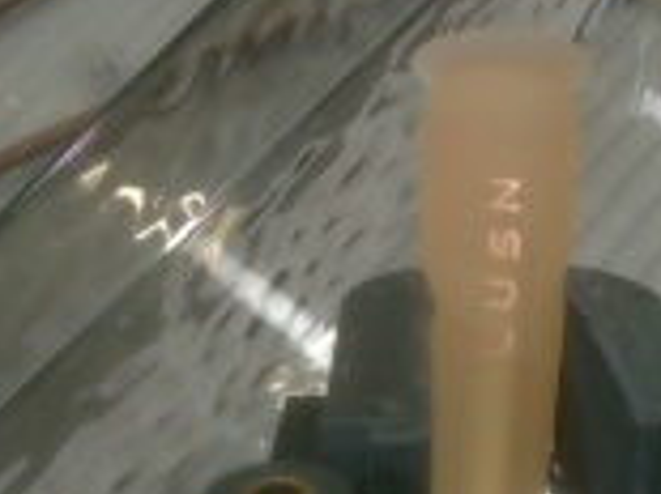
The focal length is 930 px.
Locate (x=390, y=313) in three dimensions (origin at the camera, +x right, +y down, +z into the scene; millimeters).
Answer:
(6, 6, 89)

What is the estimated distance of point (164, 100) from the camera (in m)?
0.202

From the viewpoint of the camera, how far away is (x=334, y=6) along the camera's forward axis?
0.764 feet

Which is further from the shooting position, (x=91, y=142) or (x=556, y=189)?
(x=91, y=142)

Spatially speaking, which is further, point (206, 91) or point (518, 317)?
point (206, 91)

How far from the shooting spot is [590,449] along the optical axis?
0.081m

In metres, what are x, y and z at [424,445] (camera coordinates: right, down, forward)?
(0.007, 0.016, 0.072)

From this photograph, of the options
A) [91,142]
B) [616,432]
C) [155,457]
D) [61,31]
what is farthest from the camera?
[61,31]

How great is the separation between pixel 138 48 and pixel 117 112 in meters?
0.112

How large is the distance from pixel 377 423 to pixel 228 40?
151mm

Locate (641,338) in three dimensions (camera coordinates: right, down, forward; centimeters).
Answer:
(2.9, 0.8, 8.3)

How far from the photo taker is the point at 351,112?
0.662ft

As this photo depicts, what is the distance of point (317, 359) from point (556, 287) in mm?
157

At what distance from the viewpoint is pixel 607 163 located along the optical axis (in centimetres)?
25.7

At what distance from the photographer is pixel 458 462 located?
0.086 meters

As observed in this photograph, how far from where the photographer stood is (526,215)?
84 mm

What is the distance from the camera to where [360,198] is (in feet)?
0.747

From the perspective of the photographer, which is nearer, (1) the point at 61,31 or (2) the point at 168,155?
(2) the point at 168,155

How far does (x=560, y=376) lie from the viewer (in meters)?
0.090

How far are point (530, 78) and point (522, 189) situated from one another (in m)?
0.010

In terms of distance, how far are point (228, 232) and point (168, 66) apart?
38 millimetres

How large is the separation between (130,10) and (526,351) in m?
0.252

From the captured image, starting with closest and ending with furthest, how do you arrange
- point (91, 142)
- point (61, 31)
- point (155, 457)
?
point (91, 142) → point (155, 457) → point (61, 31)
